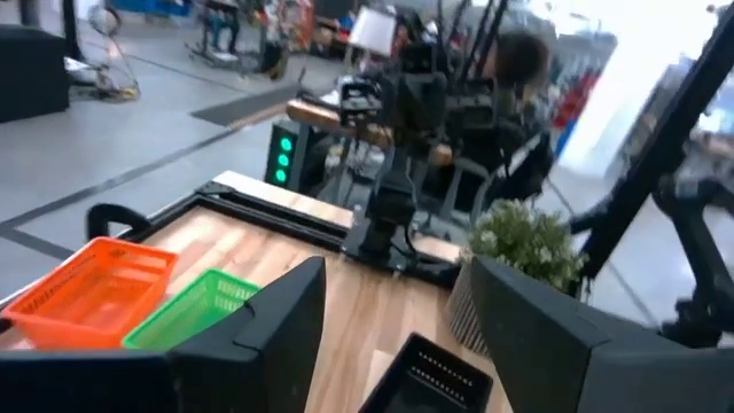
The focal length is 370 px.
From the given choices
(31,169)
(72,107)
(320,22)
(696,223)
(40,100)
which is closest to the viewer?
(696,223)

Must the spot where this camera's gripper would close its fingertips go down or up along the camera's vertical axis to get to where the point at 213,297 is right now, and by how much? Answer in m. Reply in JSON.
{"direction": "down", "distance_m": 0.105}

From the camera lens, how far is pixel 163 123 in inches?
128.44

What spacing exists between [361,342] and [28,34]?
3429 mm

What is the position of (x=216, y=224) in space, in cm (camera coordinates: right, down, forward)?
(-29.0, 2.8, 70.3)

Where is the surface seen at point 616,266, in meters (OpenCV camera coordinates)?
(1.888, 0.438, 2.812)

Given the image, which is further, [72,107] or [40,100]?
[72,107]

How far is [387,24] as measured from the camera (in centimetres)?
220.9

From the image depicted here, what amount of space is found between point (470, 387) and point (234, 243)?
452 mm

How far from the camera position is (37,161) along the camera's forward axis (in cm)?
226.7

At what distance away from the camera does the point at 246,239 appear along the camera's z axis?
2.255ft

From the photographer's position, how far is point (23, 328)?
0.388 meters

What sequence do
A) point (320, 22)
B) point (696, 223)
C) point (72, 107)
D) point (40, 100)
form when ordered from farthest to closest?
point (320, 22), point (72, 107), point (40, 100), point (696, 223)

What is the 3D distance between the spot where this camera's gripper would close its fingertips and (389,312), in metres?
0.524

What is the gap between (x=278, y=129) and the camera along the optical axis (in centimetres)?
245.3

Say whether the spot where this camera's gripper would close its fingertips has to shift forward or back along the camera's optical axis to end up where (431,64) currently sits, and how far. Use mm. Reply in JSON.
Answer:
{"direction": "forward", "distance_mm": 377}

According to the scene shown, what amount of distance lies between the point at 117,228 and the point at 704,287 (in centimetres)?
102.6

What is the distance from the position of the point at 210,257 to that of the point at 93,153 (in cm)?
254.4

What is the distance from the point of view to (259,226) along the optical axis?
73.7 cm

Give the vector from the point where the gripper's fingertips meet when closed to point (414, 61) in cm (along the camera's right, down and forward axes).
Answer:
(5.0, -21.5, 38.1)

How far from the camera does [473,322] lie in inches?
22.29

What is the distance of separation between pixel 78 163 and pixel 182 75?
2716 mm

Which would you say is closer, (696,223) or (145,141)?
(696,223)

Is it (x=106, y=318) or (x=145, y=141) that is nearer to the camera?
(x=106, y=318)

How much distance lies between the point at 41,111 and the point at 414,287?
3446 millimetres

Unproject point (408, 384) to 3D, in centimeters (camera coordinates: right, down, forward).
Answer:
(5.1, 22.7, 47.8)

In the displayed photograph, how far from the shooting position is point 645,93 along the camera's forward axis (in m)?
3.638
